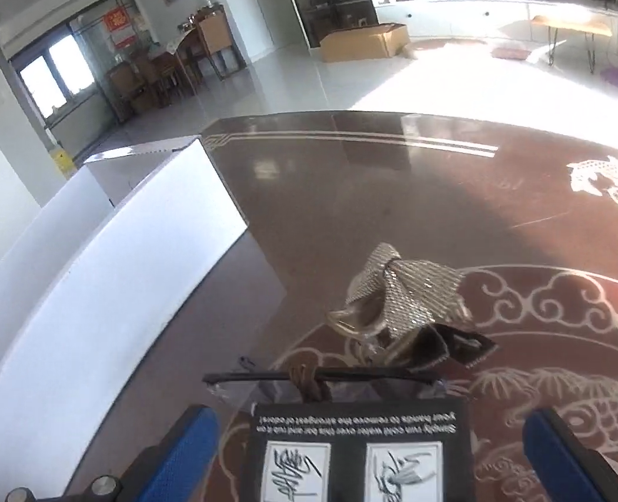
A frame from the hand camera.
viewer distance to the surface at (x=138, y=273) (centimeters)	26.1
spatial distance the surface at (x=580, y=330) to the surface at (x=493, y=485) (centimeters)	9.7
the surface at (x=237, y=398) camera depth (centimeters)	20.1
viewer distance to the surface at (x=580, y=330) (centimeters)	15.2
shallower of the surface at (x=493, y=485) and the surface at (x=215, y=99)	surface at (x=493, y=485)
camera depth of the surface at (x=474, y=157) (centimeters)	29.2
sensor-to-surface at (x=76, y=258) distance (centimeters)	21.8
